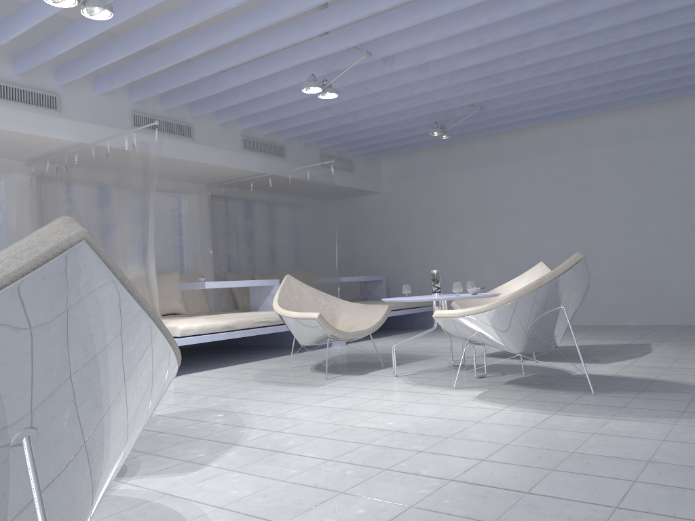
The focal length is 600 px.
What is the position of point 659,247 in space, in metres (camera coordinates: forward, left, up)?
(6.86, -3.56, 0.14)

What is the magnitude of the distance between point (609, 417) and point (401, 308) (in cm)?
471

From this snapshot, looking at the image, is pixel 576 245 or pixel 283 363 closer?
pixel 283 363

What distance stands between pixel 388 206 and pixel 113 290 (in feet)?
27.2

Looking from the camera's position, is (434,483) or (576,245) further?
(576,245)

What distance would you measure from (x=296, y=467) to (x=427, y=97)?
4758mm

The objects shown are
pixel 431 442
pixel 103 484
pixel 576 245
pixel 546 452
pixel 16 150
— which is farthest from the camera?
pixel 576 245

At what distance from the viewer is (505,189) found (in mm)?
7944

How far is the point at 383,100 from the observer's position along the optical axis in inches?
238

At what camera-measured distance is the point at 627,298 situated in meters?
7.06

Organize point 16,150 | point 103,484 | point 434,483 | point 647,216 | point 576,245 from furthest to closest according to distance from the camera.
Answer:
point 576,245
point 647,216
point 16,150
point 434,483
point 103,484

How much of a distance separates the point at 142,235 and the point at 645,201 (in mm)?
5538

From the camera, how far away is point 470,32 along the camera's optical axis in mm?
4729

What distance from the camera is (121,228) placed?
16.1ft

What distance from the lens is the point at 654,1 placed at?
14.0ft

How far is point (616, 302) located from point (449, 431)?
5325 mm

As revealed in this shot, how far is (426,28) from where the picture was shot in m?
4.57

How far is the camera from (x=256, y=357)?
572 centimetres

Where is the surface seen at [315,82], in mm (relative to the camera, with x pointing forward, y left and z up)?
(4803, 257, 1422)

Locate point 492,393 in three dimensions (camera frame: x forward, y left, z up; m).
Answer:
(3.37, -0.81, -0.74)

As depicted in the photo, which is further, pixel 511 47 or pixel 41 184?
pixel 41 184

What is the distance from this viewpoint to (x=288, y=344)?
6700 millimetres

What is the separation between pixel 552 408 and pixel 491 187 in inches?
217
